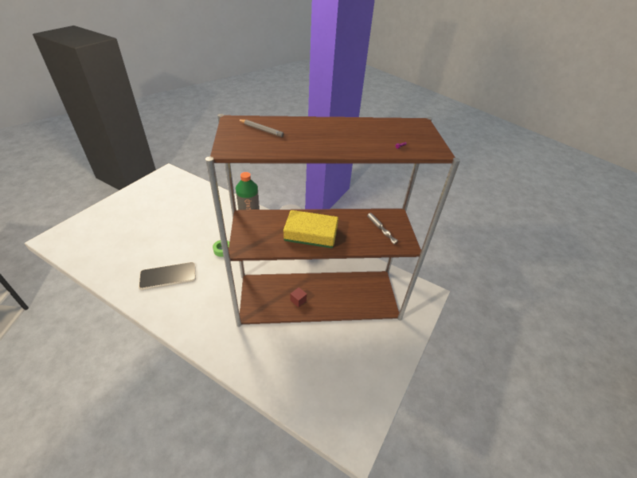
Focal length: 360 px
Prompt: Based on this photo, what's the distance between the phone seen at (167, 276) and the pencil seen at (263, 128)?
(A) 16 centimeters (B) 29 centimeters (C) 54 centimeters
Response: C

Prompt: how far between point (332, 55) and the sponge seen at (310, 229)
(A) 126 centimeters (B) 68 centimeters (C) 19 centimeters (D) 36 centimeters
Response: A

Prompt: Tell me the distance from the viewpoint to the sponge seen at (310, 229).
(A) 75 centimeters (B) 148 centimeters (C) 571 centimeters (D) 291 centimeters
Response: A

Prompt: Give me the range from the camera to point (263, 312).
(A) 49 centimeters (B) 91 centimeters (C) 26 centimeters
Response: B

Prompt: Give me the range from the camera to the pencil seen at (263, 128).
(A) 610 centimeters (B) 135 centimeters (C) 64 centimeters (D) 287 centimeters
Response: C

